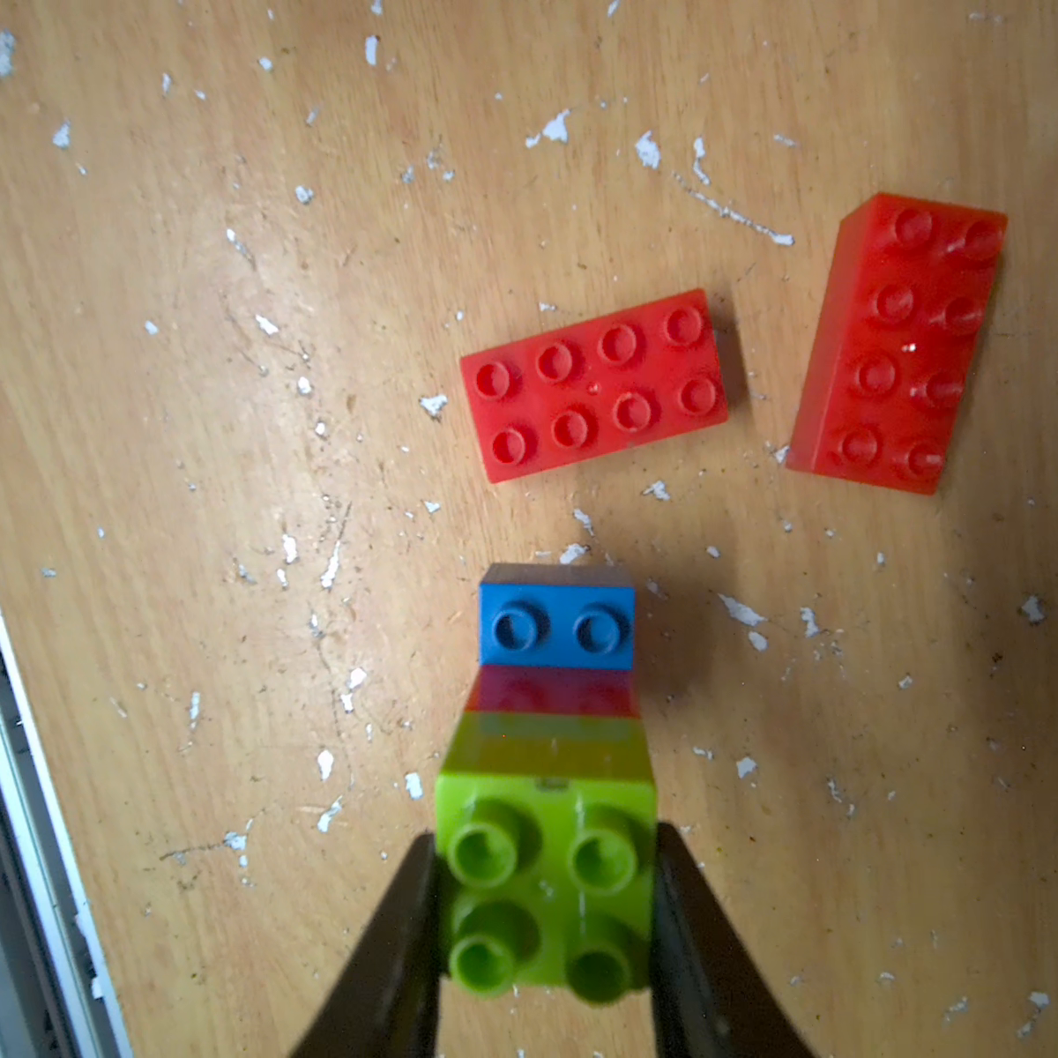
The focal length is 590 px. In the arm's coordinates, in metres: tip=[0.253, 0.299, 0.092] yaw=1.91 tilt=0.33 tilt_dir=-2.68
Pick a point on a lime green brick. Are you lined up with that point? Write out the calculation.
Lime green brick: at (547, 784)
Spot straight below the gripper: (529, 862)
Gap right in the image ≈ 0.003 m
Gap up in the image ≈ 0.020 m
Image right, in the arm's axes = (cos(yaw), sin(yaw)) = (cos(1.91), sin(1.91)) = (-0.333, 0.943)
Image up, in the arm's axes = (-sin(yaw), cos(yaw)) = (-0.943, -0.333)
Move = gap right × image right + gap up × image up = 0.003 × (-0.333, 0.943) + 0.020 × (-0.943, -0.333) = (-0.020, -0.004) m
New position = tip + move = (0.253, 0.299) + (-0.020, -0.004) = (0.233, 0.295) m
Distance to move = √((-0.020)² + (-0.004)²) = 0.02040 m
Lined up (within 0.02 m)? 0.02040 ≥ 0.02, so no
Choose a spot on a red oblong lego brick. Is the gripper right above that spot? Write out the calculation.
Red oblong lego brick: at (612, 383)
Spot straight below the gripper: (529, 862)
Gap right in the image ≈ 0.017 m
Gap up in the image ≈ 0.076 m
Image right, in the arm's axes = (cos(yaw), sin(yaw)) = (cos(1.91), sin(1.91)) = (-0.333, 0.943)
Image up, in the arm's axes = (-sin(yaw), cos(yaw)) = (-0.943, -0.333)
Move = gap right × image right + gap up × image up = 0.017 × (-0.333, 0.943) + 0.076 × (-0.943, -0.333) = (-0.077, -0.009) m
New position = tip + move = (0.253, 0.299) + (-0.077, -0.009) = (0.176, 0.290) m
Distance to move = √((-0.077)² + (-0.009)²) = 0.078 m
Lined up (within 0.02 m)? 0.078 ≥ 0.02, so no
